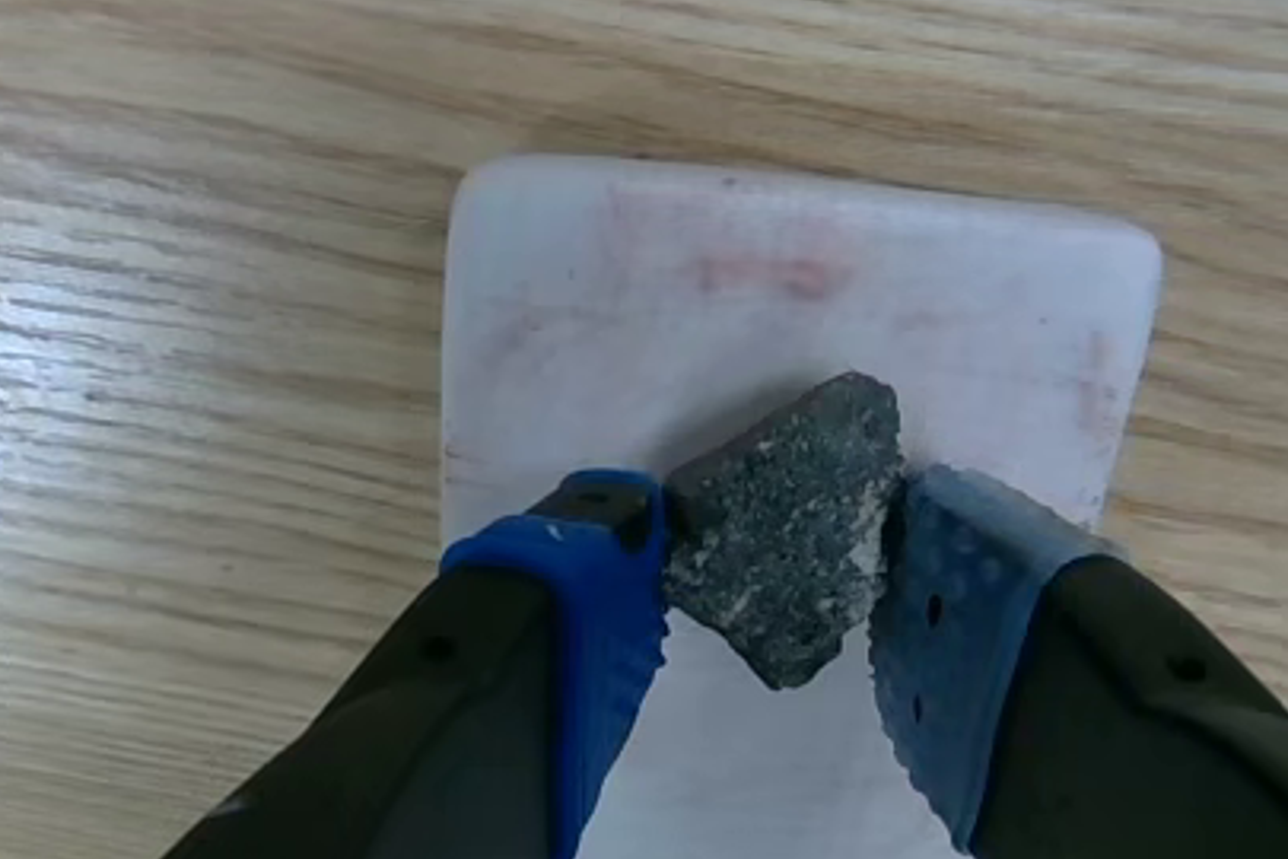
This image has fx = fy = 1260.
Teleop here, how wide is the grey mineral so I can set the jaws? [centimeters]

2.2 centimetres

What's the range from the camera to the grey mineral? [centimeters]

12.9 centimetres

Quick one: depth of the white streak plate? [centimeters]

11.3 centimetres

